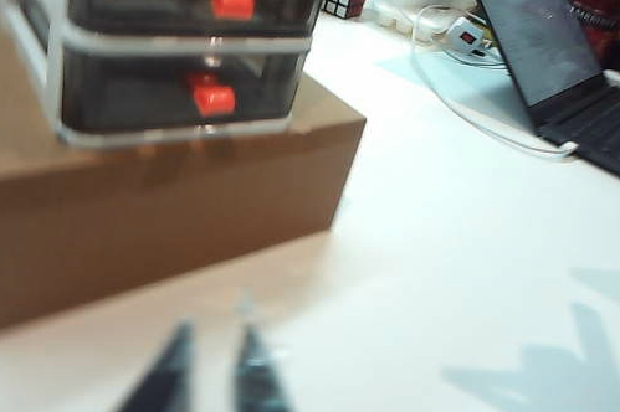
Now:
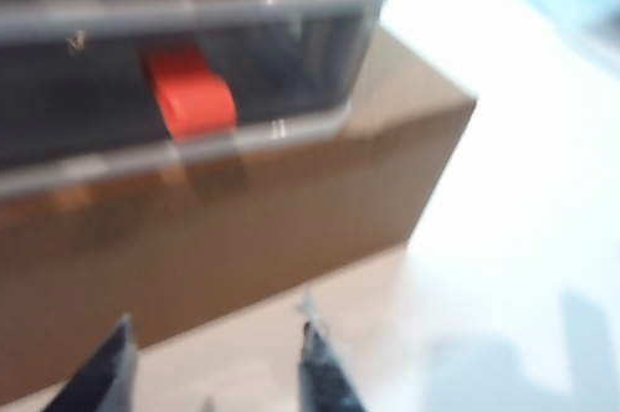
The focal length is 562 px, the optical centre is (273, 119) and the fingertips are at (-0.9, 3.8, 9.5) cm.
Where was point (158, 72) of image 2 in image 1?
[195, 83]
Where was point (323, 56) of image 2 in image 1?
[276, 83]
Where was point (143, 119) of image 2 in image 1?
[184, 111]
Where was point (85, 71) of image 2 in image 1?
[159, 80]
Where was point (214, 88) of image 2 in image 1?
[224, 91]
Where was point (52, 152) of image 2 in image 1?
[139, 125]
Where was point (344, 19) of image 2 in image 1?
[287, 63]
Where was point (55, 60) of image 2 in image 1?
[142, 75]
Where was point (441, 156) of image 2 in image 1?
[347, 156]
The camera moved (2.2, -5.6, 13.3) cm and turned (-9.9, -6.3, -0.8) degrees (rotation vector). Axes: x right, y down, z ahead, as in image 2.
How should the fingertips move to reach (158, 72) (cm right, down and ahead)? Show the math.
Same point in image 1: (195, 83)
Lens distortion: small
Corrected for the turn = (195, 83) rotated by (9.9, 6.3, 0.8) degrees = (257, -17)
Parallax in x = 257 − 158 = 99 px
Pixels from centre = 257 − 273 = -16 px
Depth = (focal length × move right − pixels from centre × move ahead) / parallax = (562 × 2.2 − (-16) × 13.3) / 99 = (1236.4 − (-212.8)) / 99 = 1449.2 / 99 = 14.6 cm
Right of the camera = (x − centre x) × depth / focal length = (158 − 273) × 14.6 / 562 = -3.0 cm
Down from the camera = (y − centre y) × depth / focal length = (72 − 119) × 14.6 / 562 = -1.2 cm
From the fingertips = (right, down, depth) − fingertips = (-3.0, -1.2, 14.6) − (-0.9, 3.8, 9.5) = (-2.1, -5.0, 5.1) cm
Between the fingers? no
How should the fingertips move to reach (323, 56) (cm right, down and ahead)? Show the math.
Same point in image 1: (276, 83)
Lens distortion: small
Corrected for the turn = (276, 83) rotated by (9.9, 6.3, 0.8) degrees = (340, -17)
Parallax in y = -17 − 56 = -73 px
Pixels from centre = -17 − 119 = -136 px
Depth = (focal length × move down − pixels from centre × move ahead) / parallax = (562 × (-5.6) − (-136) × 13.3) / (-73) = (-3147.2 − (-1808.8)) / (-73) = -1338.4 / (-73) = 18.3 cm
Right of the camera = (x − centre x) × depth / focal length = (323 − 273) × 18.3 / 562 = 1.6 cm
Down from the camera = (y − centre y) × depth / focal length = (56 − 119) × 18.3 / 562 = -2.1 cm
From the fingertips = (right, down, depth) − fingertips = (1.6, -2.1, 18.3) − (-0.9, 3.8, 9.5) = (2.5, -5.9, 8.8) cm
Between the fingers? no
